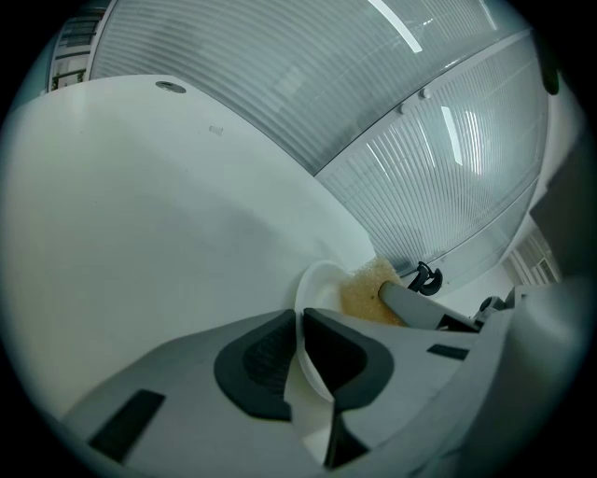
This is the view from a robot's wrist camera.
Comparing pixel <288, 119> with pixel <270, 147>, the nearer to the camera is pixel <270, 147>.
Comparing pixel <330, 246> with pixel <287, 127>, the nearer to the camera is pixel <330, 246>.
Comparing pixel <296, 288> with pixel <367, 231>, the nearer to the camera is pixel <296, 288>.
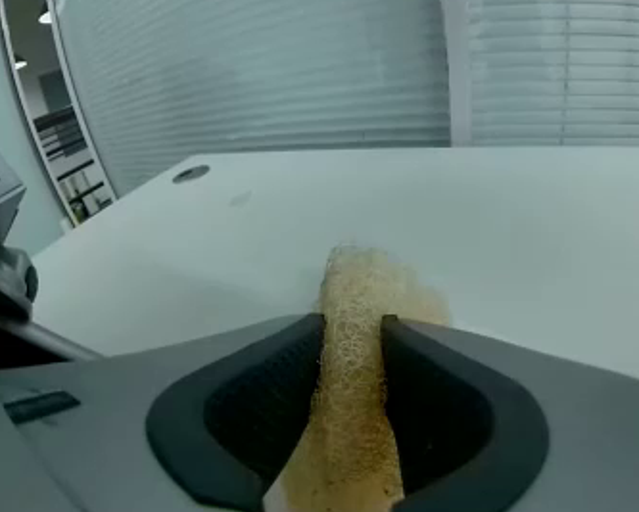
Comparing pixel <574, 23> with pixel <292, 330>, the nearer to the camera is pixel <292, 330>.
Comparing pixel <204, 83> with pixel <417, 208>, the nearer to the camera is pixel <417, 208>.
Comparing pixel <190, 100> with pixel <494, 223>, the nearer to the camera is pixel <494, 223>.
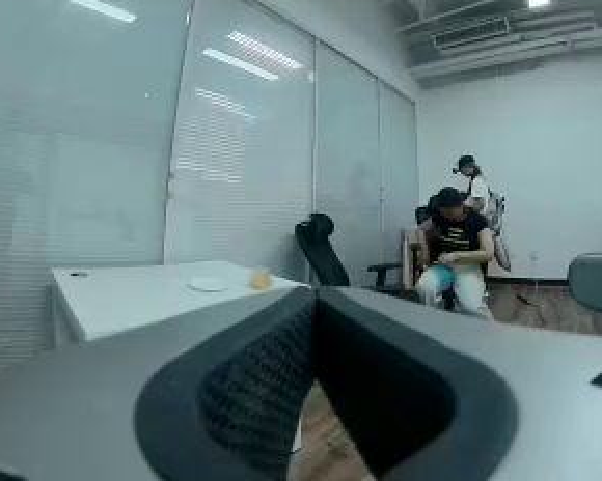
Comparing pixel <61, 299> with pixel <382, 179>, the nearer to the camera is pixel <61, 299>.
